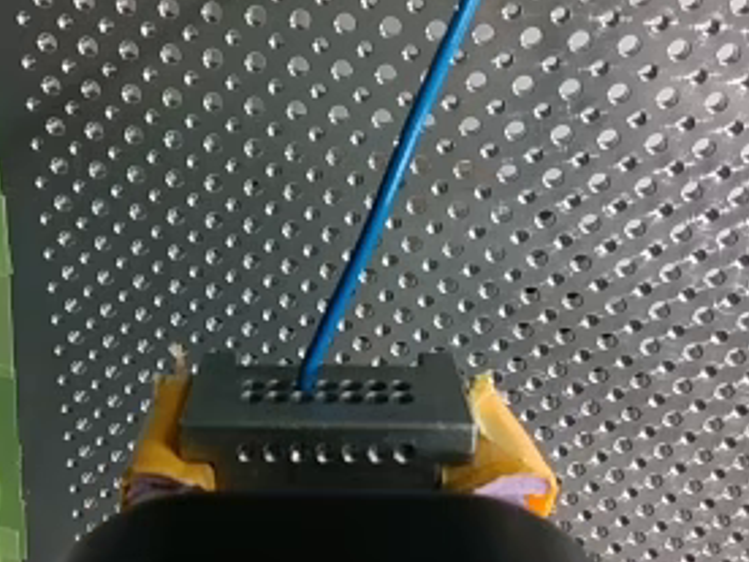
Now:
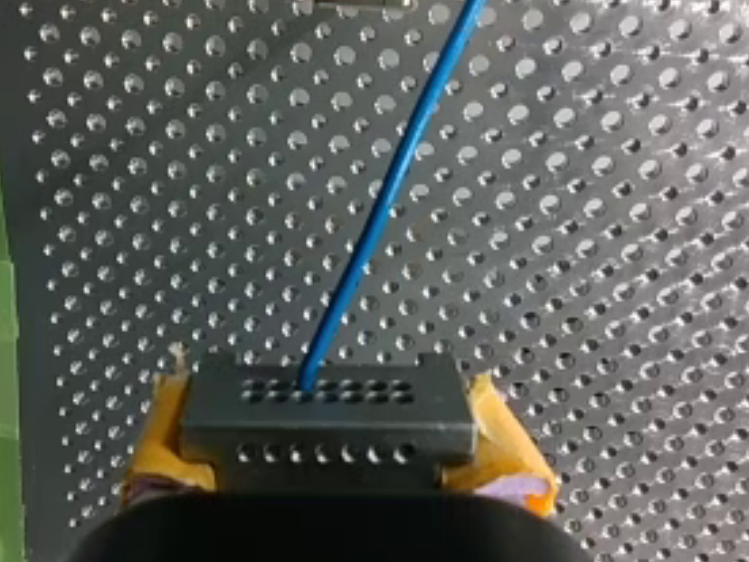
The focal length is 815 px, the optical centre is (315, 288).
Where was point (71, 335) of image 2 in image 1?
[66, 271]
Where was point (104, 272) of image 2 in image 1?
[98, 206]
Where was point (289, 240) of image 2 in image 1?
[288, 174]
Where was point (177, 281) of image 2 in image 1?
[174, 216]
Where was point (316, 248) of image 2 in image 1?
[316, 182]
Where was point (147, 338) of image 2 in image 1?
[143, 275]
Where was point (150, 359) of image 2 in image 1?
[147, 297]
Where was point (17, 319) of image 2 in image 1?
[10, 254]
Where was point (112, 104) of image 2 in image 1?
[104, 27]
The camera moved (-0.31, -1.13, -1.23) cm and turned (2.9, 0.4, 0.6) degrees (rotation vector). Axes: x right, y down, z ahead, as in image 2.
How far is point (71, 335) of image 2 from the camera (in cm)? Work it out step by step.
In image 1: (66, 271)
Lens distortion: small
With the camera's turn undone = (66, 271) rotated by (-2.9, -0.4, -0.6) degrees = (60, 315)
Shift in y = 315 − 335 = -20 px
Pixels from centre = 315 − 288 = 27 px
Depth = (focal length × move down − pixels from centre × move ahead) ÷ shift = (815 × (-1.13) − 27 × (-1.23)) ÷ (-20) = (-920.95 − (-33.21)) ÷ (-20) = -887.74 ÷ (-20) = 44.4 cm
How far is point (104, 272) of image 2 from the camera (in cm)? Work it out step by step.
In image 1: (98, 206)
Lens distortion: small
With the camera's turn undone = (98, 206) rotated by (-2.9, -0.4, -0.6) degrees = (92, 250)
Shift in y = 250 − 272 = -22 px
Pixels from centre = 250 − 288 = -38 px
Depth = (focal length × move down − pixels from centre × move ahead) ÷ shift = (815 × (-1.13) − (-38) × (-1.23)) ÷ (-22) = (-920.95 − 46.74) ÷ (-22) = -967.69 ÷ (-22) = 44.0 cm
